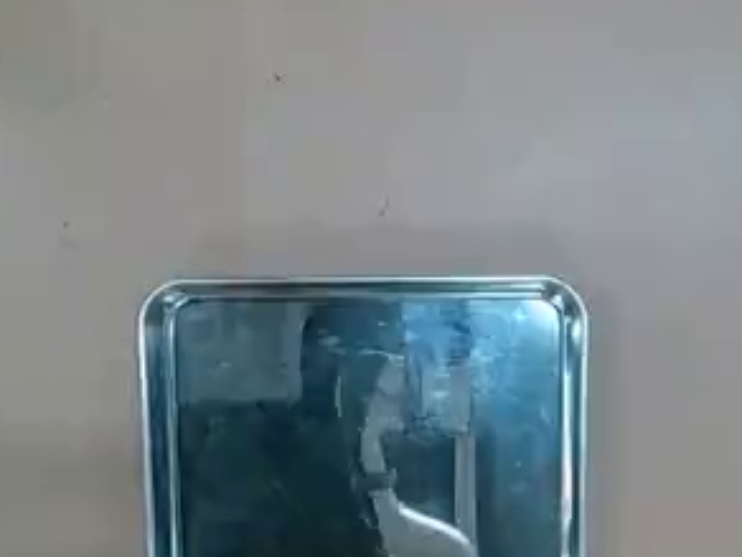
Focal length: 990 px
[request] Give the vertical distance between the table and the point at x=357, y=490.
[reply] approximately 0.0 centimetres
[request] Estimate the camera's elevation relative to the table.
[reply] approximately 60.1 centimetres
